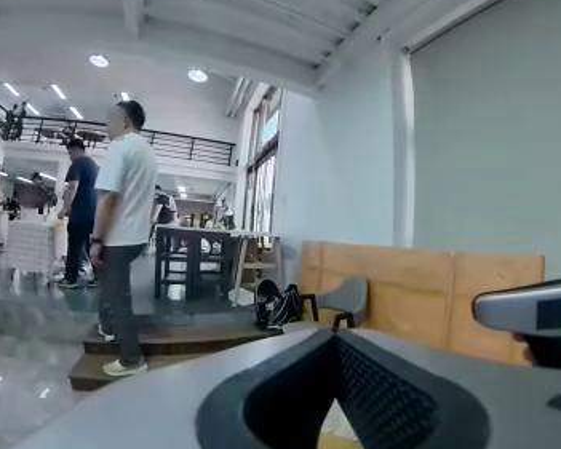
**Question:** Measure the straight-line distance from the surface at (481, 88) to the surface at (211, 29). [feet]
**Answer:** approx. 7.7ft

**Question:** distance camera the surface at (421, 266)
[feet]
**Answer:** approx. 3.8ft

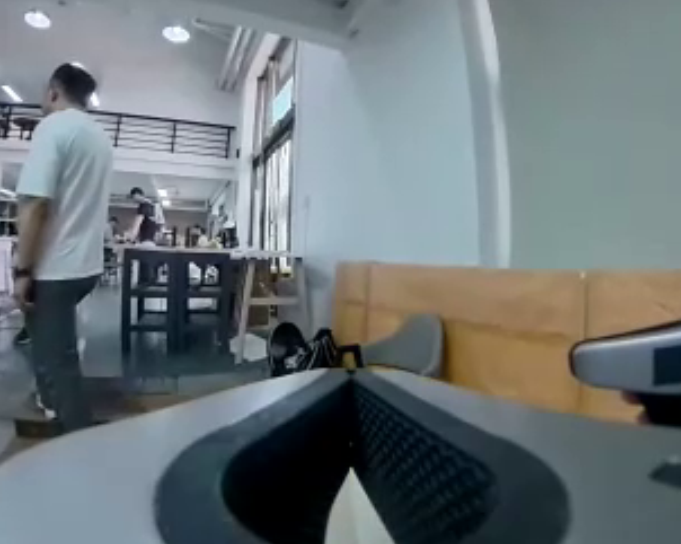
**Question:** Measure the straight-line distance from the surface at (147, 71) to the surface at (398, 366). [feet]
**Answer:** approx. 21.7ft

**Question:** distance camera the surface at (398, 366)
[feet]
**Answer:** approx. 5.2ft

